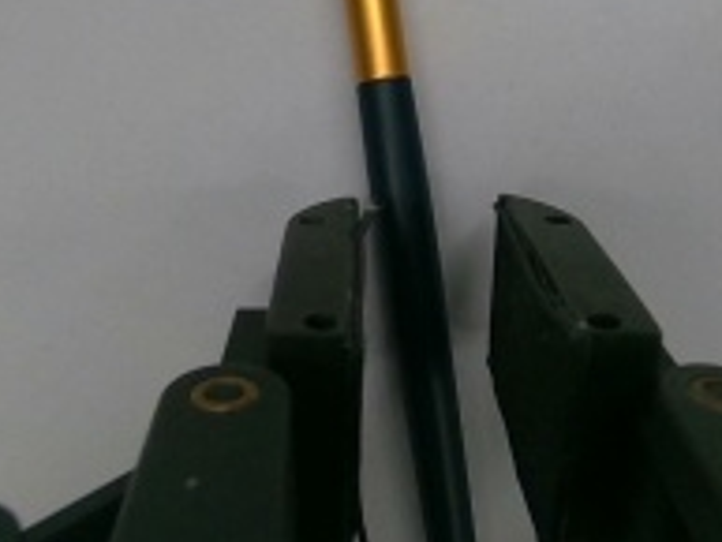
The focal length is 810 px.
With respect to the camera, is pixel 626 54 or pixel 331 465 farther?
pixel 626 54

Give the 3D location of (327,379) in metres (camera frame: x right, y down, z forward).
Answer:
(-0.003, 0.009, 0.072)

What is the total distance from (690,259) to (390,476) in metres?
0.053

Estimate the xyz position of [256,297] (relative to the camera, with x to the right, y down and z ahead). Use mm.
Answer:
(-15, 4, 115)

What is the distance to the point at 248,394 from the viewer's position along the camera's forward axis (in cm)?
6.7

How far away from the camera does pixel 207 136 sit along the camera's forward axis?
113 millimetres

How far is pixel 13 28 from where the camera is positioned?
111 millimetres

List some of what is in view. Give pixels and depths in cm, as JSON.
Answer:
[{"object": "brush", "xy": [402, 203], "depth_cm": 9.7}]

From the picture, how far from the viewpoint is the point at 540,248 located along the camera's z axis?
0.275 ft

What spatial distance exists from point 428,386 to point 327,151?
37 millimetres

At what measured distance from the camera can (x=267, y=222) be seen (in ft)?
0.375

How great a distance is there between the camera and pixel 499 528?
11.9 cm

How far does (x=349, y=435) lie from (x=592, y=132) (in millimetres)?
62

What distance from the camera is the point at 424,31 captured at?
0.112 m

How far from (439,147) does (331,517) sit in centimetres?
5.7

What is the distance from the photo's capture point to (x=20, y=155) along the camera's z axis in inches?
4.44

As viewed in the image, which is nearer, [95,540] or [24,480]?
[95,540]

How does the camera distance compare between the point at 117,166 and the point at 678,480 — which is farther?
the point at 117,166
